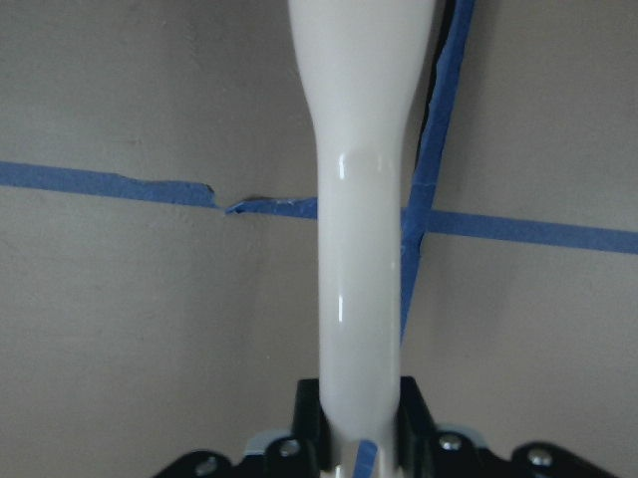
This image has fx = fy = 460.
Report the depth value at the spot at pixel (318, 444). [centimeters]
12.2 cm
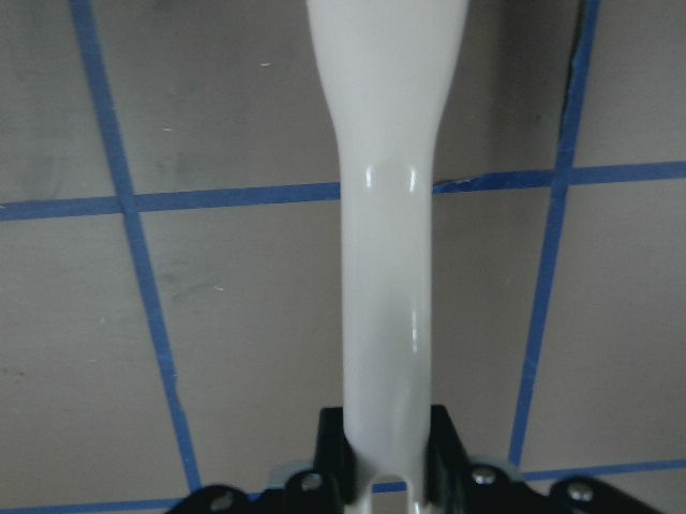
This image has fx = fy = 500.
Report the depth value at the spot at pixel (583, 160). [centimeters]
26.6 cm
